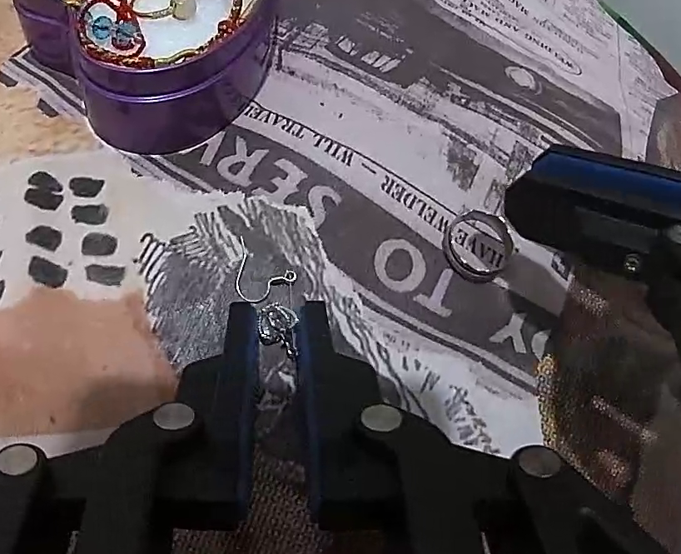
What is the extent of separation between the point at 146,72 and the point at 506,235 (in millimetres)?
118

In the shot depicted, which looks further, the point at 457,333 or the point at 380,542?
the point at 457,333

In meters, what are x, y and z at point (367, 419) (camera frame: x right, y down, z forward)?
(0.005, 0.024, 0.084)

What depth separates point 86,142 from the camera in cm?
14.4

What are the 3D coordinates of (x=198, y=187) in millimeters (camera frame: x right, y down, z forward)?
(-42, -26, 145)

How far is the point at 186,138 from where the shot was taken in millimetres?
147

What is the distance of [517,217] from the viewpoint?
12.8cm

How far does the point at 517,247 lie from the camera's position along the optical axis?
0.511 ft

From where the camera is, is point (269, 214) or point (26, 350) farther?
point (269, 214)

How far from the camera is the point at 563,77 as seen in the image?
0.20 meters

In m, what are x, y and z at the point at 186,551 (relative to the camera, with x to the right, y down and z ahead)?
(-0.032, 0.063, 0.099)

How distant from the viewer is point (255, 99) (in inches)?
6.45

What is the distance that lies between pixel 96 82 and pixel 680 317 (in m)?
0.15

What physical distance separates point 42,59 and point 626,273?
19.4 cm

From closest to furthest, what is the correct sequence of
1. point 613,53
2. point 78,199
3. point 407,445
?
1. point 407,445
2. point 78,199
3. point 613,53

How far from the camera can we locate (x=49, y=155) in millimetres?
137

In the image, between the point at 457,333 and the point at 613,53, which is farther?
the point at 613,53

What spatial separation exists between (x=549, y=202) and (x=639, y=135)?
12.0cm

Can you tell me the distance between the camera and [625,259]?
4.06 inches

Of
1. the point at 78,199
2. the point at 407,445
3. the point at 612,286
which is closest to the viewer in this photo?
the point at 407,445

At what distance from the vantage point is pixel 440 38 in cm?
19.3

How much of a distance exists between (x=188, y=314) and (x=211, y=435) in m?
0.05
